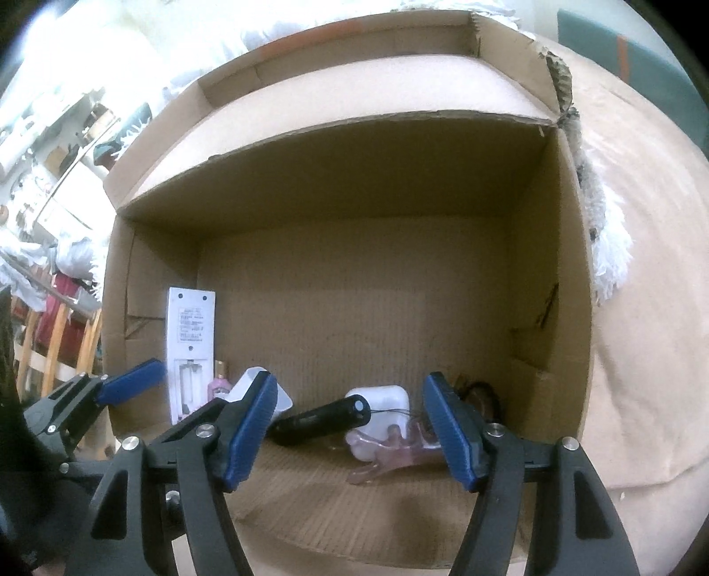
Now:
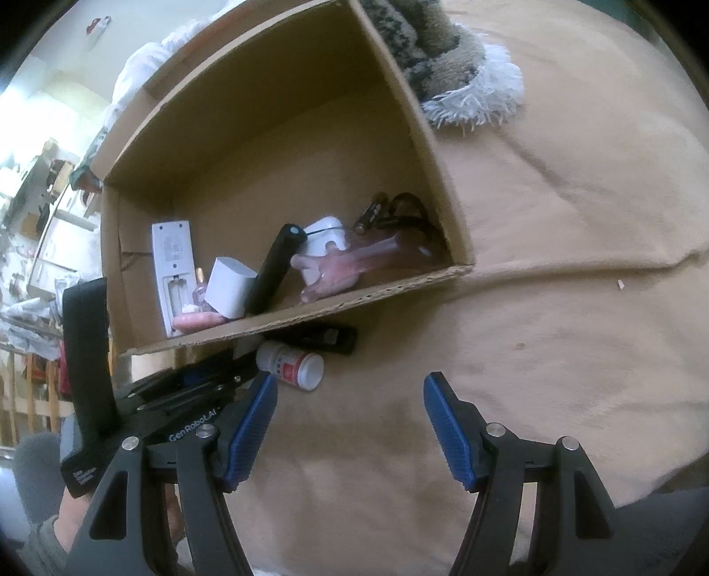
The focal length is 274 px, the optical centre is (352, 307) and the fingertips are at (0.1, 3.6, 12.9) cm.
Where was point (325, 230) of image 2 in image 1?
[392, 410]
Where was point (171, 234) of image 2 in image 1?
[192, 306]
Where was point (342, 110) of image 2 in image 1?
[448, 238]
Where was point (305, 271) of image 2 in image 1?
[358, 449]
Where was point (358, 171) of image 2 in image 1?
[445, 336]
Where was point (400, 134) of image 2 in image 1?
[508, 305]
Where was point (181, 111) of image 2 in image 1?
[244, 166]
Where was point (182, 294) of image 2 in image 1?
[195, 380]
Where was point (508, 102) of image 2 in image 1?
[609, 283]
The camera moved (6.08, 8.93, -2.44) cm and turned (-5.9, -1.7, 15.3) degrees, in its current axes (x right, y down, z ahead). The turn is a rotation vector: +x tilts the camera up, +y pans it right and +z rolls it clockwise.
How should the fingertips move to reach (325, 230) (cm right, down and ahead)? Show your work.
In image 1: (392, 410)
Lens distortion: small
Without the rotation = (392, 410) rotated by (5.9, 1.7, -15.3) degrees = (420, 365)
Disparity in y = 365 - 230 = 135 px
Pixels from centre = 365 - 307 = 58 px
Depth = (focal length * move down - pixels from centre * move ahead) / disparity = (274 * 8.93 - 58 * (-2.44)) / 135 = (2446.82 - (-141.52)) / 135 = 2588.34 / 135 = 19.2 cm
Right of the camera ~ -2.0 cm
Down from the camera ~ -5.5 cm
From the fingertips = (right, down, depth) - fingertips = (-2.0, -5.5, 19.2) - (0.1, 3.6, 12.9) = (-2.1, -9.1, 6.3) cm
Between the fingers? no
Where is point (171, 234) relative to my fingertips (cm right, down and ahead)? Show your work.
In image 1: (192, 306)
Lens distortion: too large to triangulate
Depth by eye ~ 23.2 cm
Right of the camera ~ -18.8 cm
Down from the camera ~ -7.6 cm
From the fingertips = (right, down, depth) - fingertips = (-18.8, -7.6, 23.2) - (0.1, 3.6, 12.9) = (-18.9, -11.2, 10.3) cm
Between the fingers? no
